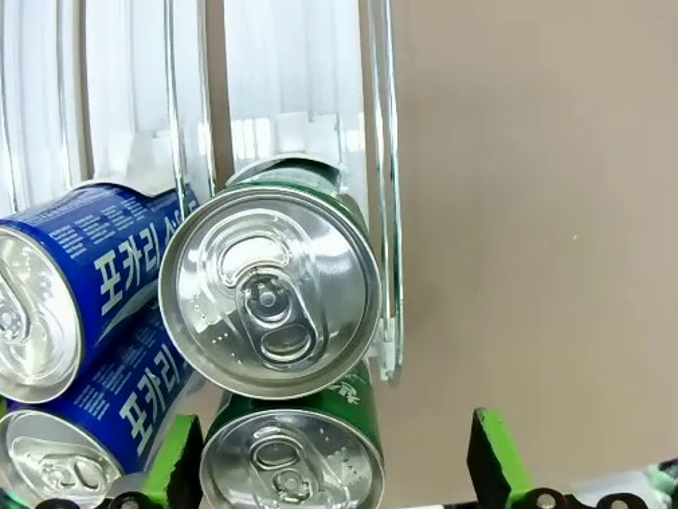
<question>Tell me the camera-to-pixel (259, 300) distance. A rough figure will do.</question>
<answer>about 4 in</answer>
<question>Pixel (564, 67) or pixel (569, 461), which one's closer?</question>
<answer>pixel (564, 67)</answer>
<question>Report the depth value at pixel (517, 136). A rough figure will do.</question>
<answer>about 9 in</answer>
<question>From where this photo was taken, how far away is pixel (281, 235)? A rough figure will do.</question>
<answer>about 4 in</answer>
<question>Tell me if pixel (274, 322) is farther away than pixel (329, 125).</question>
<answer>no</answer>
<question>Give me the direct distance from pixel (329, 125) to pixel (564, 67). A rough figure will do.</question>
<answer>about 5 in</answer>
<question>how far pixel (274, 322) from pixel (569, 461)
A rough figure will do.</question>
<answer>about 11 in</answer>
